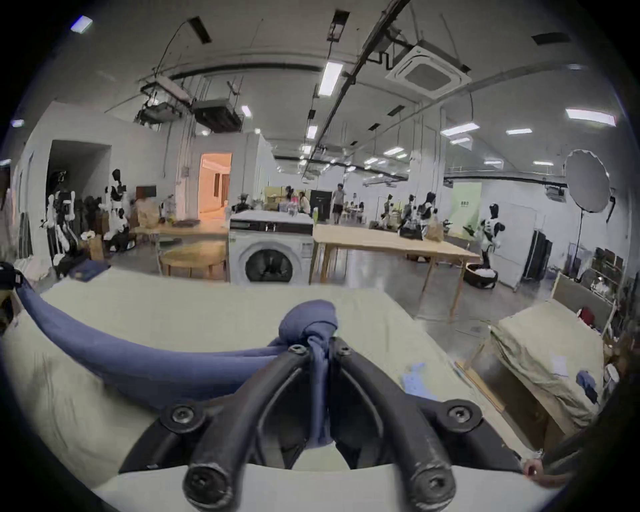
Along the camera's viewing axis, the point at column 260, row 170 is 6011 mm out.
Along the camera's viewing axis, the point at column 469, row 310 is 1852 mm out.
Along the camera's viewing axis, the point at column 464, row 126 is 2822 mm out.
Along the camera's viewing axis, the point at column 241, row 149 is 5071 mm out.
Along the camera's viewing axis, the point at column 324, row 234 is 1478 mm out.
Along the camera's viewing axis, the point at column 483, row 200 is 3127 mm out.
